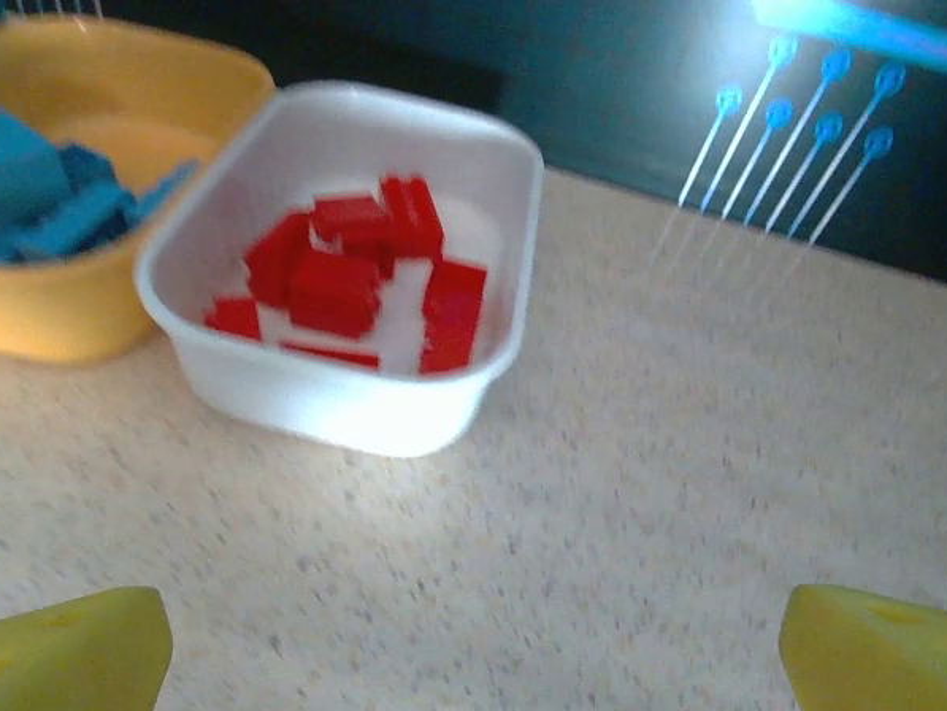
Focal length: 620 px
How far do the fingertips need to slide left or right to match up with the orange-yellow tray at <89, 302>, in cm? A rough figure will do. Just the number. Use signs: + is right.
-16

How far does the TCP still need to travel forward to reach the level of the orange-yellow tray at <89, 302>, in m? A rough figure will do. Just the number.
0.18

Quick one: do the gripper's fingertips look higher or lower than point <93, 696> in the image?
higher

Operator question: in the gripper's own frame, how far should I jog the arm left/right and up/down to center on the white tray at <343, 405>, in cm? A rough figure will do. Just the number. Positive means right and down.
-5, 4

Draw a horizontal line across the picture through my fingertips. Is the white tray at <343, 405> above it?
yes

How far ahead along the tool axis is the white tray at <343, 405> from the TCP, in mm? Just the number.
152

